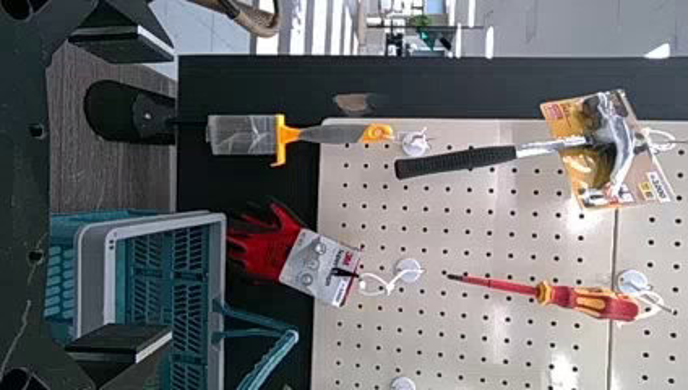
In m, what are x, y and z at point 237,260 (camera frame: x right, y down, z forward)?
(-0.160, 0.101, 0.526)

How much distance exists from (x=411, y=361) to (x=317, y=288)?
17.5cm

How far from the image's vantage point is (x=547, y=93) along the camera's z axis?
0.488 meters

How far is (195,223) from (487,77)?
0.436 m

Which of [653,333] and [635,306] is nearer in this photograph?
[635,306]

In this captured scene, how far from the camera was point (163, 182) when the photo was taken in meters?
0.557

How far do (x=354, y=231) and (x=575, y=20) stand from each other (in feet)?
11.856

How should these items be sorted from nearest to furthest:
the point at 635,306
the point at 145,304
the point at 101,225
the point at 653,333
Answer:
the point at 101,225 < the point at 635,306 < the point at 653,333 < the point at 145,304

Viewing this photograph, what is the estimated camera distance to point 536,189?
450 millimetres

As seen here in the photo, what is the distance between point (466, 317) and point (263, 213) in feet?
1.044

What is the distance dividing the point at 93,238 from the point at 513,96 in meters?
0.517

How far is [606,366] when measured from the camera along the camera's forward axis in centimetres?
43.3

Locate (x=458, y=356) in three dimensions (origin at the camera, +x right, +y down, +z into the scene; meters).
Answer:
(0.151, 0.216, 0.462)

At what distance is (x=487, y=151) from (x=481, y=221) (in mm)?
121

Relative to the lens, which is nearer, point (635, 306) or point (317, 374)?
point (635, 306)

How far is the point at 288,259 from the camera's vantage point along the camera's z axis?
452mm

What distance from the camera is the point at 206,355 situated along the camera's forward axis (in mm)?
477

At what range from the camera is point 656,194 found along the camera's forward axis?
338 millimetres

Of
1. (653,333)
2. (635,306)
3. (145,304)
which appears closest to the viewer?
(635,306)

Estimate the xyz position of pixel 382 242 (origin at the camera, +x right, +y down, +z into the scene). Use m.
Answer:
(0.051, 0.067, 0.480)

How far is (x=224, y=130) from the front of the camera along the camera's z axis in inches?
16.47

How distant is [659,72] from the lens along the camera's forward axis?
0.469 meters
